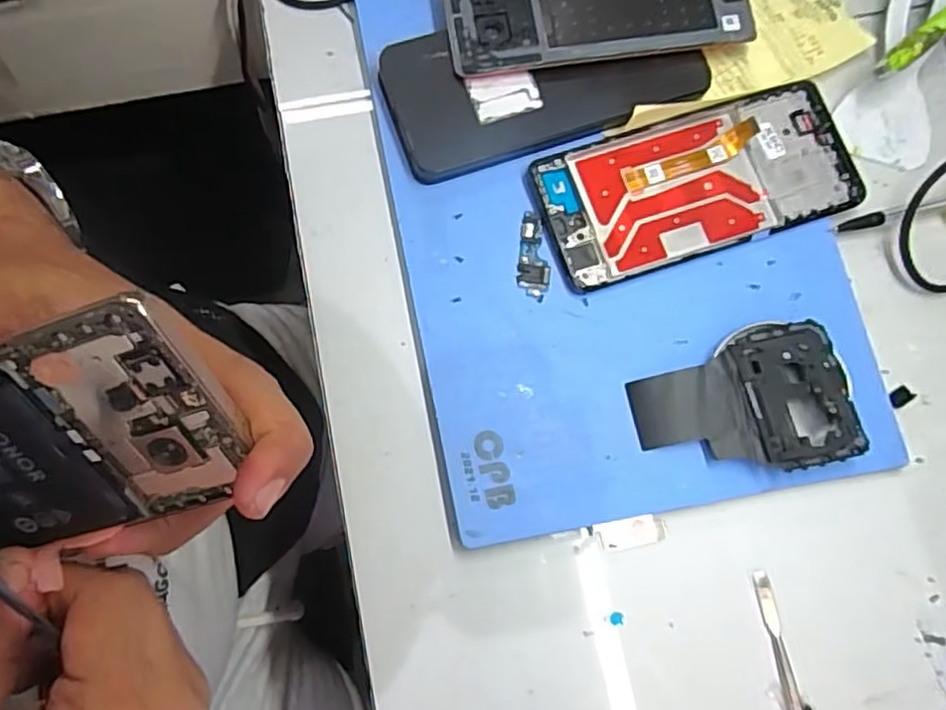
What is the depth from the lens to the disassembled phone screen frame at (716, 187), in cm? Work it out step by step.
Opposite edges: (546, 231), (840, 139)
Real size across the line of sight ≈ 16.2 cm
Apparent size = √((840 − 546)² + (231 − 139)²) = 308 px
Focal length ≈ 660 px
Depth = focal length × real size / apparent size = 660 × 16.2 / 308 = 34.7 cm
